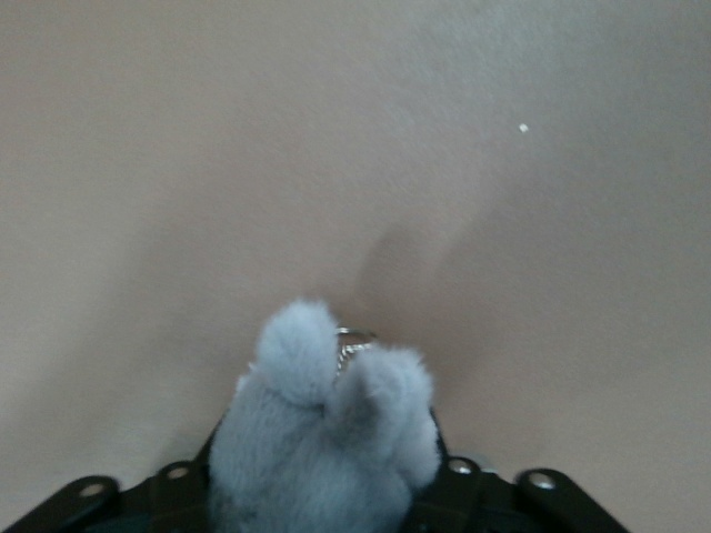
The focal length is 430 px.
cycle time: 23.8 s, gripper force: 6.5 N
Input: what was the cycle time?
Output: The cycle time was 23.8 s.
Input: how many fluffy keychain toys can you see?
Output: There is one fluffy keychain toy.
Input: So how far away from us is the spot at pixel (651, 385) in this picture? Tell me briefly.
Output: 15.6cm from the camera.
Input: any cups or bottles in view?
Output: No, none in view.
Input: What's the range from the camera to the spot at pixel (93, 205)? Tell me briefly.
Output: 16.1cm or so.
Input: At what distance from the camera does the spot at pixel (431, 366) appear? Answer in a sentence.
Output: The camera is 15.7cm from the spot at pixel (431, 366).
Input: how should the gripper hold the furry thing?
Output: Squeeze its soft body gently and keep the metal ring and chain from snagging.
